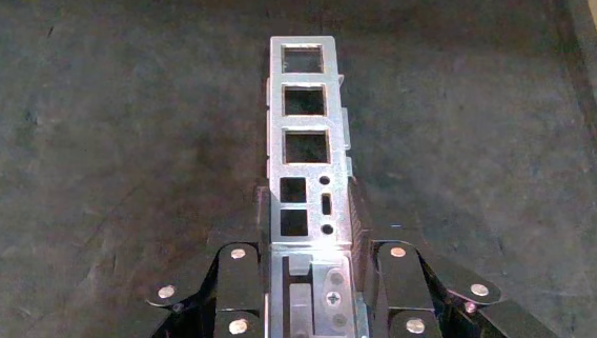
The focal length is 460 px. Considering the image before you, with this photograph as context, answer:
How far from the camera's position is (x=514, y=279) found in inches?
8.29

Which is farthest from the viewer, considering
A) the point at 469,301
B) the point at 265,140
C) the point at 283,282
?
the point at 265,140

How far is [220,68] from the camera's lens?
20.6 cm

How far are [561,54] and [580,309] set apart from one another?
0.510 feet

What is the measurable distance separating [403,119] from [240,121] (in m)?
0.083

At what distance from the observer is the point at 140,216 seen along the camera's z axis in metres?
0.167

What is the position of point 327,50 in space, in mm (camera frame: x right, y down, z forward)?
(12, -50, 195)

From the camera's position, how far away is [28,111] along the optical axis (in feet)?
0.554

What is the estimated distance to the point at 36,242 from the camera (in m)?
0.152

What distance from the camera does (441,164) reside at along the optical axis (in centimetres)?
22.5

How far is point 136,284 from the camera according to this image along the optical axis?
0.155m

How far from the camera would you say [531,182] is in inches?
9.38

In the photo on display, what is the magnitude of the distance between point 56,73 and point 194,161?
0.210ft

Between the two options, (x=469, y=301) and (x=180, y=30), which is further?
(x=180, y=30)

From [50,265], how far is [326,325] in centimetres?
9.5

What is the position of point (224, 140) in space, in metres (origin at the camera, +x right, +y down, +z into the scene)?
(-0.031, -0.012, 0.193)

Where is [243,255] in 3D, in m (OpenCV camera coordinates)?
(-0.015, 0.023, 0.119)

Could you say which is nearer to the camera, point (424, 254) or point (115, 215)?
point (424, 254)

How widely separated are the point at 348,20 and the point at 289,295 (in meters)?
0.157

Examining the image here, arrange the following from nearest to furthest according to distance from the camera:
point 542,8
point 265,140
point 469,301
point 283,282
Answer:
point 469,301 → point 283,282 → point 265,140 → point 542,8

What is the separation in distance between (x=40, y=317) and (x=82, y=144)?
0.064m

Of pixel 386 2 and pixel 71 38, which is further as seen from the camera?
pixel 386 2

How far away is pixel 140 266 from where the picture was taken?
159 mm
